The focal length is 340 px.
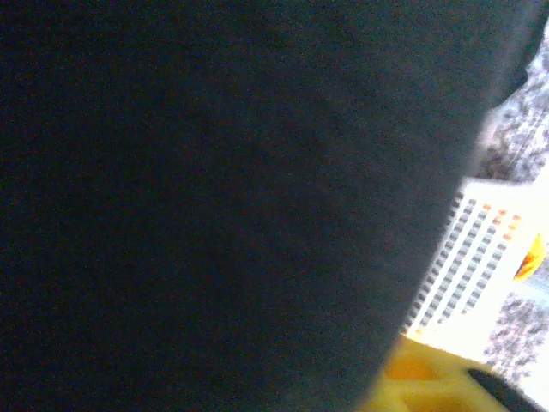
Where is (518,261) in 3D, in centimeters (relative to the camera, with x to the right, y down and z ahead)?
(23.1, 4.9, 30.9)

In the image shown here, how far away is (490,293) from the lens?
31.7 centimetres

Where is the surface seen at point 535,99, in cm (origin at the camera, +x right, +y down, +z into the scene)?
(30.7, -12.6, 38.3)

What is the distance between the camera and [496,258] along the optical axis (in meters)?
0.32

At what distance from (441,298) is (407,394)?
1.096 feet

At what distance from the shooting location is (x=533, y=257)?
0.39 meters

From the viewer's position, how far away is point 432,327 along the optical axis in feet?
1.13

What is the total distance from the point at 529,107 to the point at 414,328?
0.29 meters

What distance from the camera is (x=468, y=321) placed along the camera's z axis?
32.5 cm

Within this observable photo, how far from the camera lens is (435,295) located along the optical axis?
0.35 meters

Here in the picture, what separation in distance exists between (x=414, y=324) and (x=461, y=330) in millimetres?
46

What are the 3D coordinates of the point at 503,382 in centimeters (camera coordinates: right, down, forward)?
(4.2, 3.1, 6.0)

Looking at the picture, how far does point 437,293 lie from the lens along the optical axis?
0.35 m

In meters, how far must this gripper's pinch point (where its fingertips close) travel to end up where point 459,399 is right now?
0.05

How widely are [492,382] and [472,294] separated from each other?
317 mm

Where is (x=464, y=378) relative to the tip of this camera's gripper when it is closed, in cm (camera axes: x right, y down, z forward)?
(3.4, -0.4, -3.4)

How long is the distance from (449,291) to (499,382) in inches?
12.71

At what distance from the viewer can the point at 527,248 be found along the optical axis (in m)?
0.31

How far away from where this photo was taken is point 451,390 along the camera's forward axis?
0.06 metres
